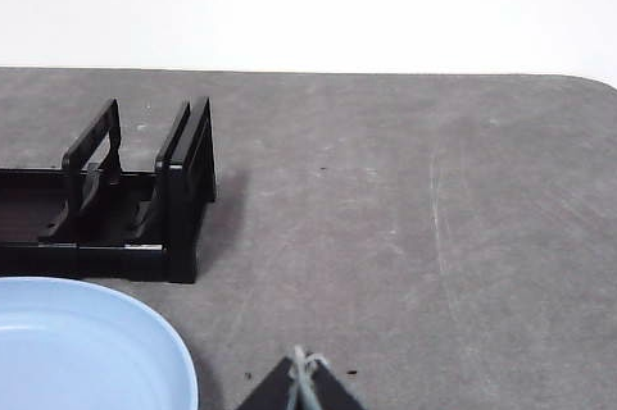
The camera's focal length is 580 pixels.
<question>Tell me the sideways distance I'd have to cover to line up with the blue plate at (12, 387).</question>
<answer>left: 0.140 metres</answer>
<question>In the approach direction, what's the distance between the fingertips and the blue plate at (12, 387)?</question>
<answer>0.122 metres</answer>
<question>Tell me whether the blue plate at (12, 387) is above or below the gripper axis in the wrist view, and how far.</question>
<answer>down: 0.086 metres</answer>
